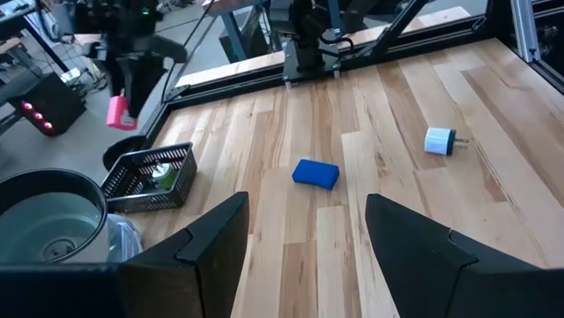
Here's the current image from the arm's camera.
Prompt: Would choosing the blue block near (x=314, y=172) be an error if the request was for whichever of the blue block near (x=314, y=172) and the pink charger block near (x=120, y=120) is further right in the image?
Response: no

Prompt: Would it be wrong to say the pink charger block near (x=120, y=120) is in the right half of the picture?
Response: yes

